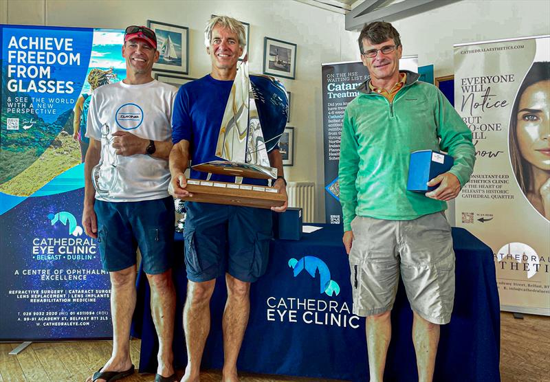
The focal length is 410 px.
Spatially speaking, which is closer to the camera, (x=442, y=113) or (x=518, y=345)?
(x=442, y=113)

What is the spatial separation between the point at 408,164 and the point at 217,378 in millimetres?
1322

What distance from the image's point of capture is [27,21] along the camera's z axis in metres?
2.63

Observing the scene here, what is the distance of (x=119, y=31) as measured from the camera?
7.34 ft

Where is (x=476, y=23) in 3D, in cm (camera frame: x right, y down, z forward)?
(169, -141, 341)

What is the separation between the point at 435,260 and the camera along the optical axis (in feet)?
4.80

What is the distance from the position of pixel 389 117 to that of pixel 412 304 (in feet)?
2.35

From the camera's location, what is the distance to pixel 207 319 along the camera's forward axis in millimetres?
1761

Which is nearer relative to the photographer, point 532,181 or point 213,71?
point 213,71

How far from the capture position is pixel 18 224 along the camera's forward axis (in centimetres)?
221

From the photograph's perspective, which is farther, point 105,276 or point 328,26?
point 328,26

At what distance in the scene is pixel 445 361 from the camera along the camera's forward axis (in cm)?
171

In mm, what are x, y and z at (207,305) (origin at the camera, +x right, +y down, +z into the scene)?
(-291, 492, 1745)

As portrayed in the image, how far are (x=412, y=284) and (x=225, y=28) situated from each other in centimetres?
122

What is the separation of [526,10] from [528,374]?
2.63 metres

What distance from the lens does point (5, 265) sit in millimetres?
2211

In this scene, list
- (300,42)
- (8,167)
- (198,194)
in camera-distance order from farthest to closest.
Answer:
(300,42)
(8,167)
(198,194)

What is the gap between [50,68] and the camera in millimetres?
2203

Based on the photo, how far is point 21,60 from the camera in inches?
85.9

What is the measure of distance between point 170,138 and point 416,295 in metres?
1.23

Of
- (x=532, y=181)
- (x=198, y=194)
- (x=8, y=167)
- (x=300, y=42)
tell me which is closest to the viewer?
(x=198, y=194)

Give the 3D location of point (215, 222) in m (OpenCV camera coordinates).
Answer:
(-0.24, 0.13, 1.64)

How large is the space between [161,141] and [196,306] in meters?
0.74
